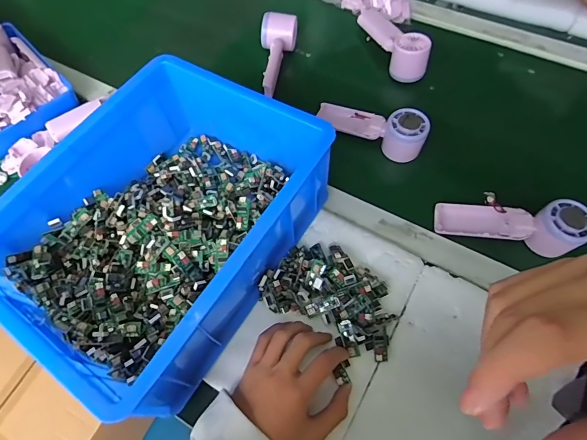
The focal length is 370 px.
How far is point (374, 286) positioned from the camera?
0.446m

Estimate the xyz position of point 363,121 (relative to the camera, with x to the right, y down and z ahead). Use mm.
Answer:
(102, -147, 563)

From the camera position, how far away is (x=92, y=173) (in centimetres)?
45.3

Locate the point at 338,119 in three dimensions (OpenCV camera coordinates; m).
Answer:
(0.067, -0.152, 0.570)

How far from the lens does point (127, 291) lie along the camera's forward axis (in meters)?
0.408

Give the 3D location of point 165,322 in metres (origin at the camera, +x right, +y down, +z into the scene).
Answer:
(-0.135, 0.107, 0.384)

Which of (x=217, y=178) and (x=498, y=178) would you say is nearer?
(x=217, y=178)

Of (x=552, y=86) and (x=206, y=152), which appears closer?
(x=206, y=152)

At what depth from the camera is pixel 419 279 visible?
0.457 metres

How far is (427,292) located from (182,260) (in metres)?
0.284

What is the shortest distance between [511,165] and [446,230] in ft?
1.530

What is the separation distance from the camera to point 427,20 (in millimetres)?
688

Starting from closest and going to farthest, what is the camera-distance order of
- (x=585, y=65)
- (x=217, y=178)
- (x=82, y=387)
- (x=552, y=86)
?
(x=82, y=387) → (x=217, y=178) → (x=585, y=65) → (x=552, y=86)

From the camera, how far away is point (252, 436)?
0.340 m

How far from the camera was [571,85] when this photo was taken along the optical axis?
673 millimetres

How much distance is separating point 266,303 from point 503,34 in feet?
2.041

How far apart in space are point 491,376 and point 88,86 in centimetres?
69.2

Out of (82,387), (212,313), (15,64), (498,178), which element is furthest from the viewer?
(498,178)

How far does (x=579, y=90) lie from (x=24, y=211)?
2.817 feet

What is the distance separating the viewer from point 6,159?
1.744 ft

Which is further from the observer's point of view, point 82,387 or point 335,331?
point 335,331

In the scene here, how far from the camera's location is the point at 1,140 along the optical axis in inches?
20.94

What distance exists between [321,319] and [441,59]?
0.587 m
